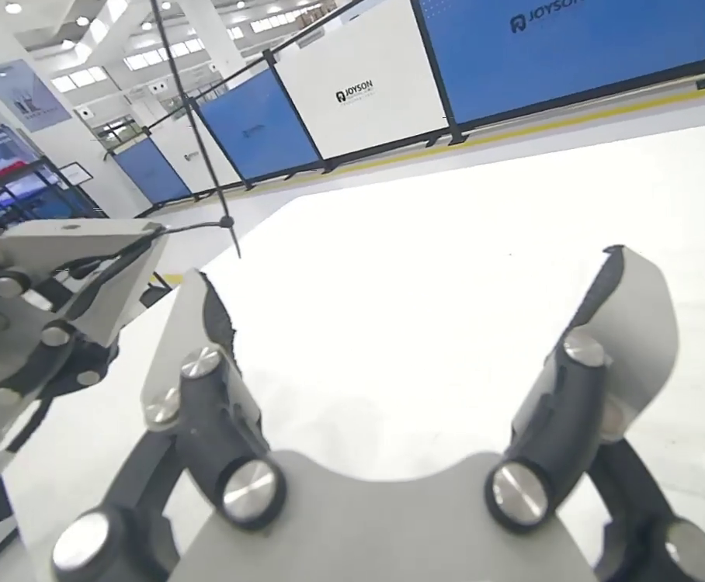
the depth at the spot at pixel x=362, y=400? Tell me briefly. 26.6 cm from the camera.
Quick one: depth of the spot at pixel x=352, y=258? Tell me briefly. Close to 44.0 cm.
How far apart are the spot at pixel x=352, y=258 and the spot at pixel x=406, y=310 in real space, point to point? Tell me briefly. About 14.4 cm.
